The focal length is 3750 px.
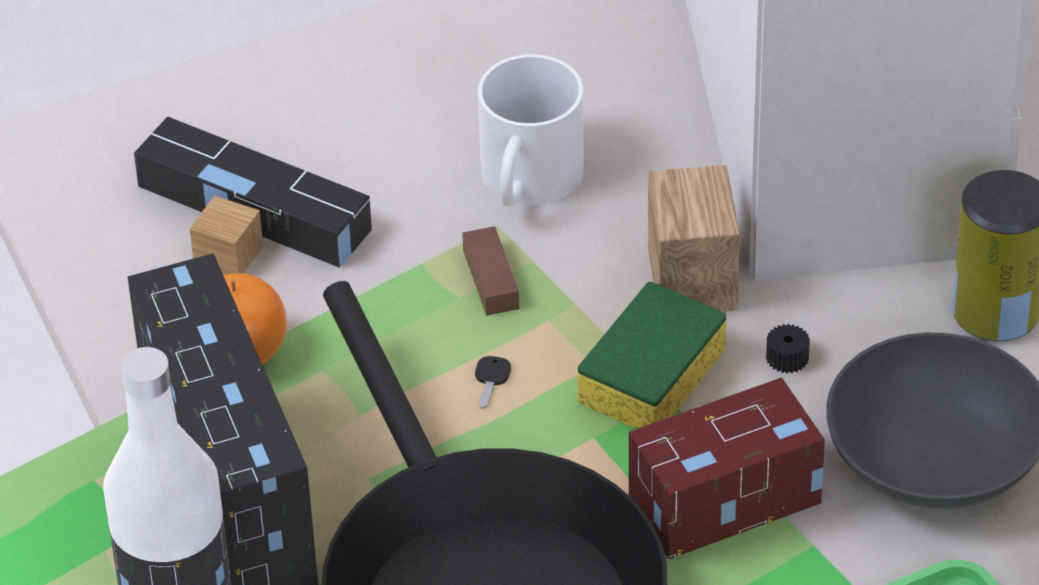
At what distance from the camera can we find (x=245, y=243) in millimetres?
2856

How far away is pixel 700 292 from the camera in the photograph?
2814 millimetres

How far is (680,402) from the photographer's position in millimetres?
2760

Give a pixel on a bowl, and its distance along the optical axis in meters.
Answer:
[936, 419], 2.746 meters

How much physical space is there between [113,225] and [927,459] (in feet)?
2.176

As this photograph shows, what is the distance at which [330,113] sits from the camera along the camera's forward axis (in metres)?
2.994

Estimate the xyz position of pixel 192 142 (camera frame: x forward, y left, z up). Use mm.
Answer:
(2917, 254, 116)

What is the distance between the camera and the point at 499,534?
2677 mm

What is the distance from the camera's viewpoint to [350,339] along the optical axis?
2.733m

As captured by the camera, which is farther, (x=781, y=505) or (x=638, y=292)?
(x=638, y=292)

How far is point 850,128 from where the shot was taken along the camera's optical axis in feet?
9.028

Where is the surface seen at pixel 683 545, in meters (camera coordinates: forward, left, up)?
(2.658, -0.117, -0.179)

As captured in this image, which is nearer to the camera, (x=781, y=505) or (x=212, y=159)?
(x=781, y=505)

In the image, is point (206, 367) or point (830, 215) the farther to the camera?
point (830, 215)

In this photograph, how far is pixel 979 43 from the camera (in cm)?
270.6

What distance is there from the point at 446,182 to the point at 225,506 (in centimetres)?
49.0

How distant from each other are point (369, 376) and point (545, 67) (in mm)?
334

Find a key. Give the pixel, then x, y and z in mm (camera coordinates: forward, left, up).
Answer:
(491, 376), at (2785, 21, -62)

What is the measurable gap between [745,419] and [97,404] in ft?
1.602
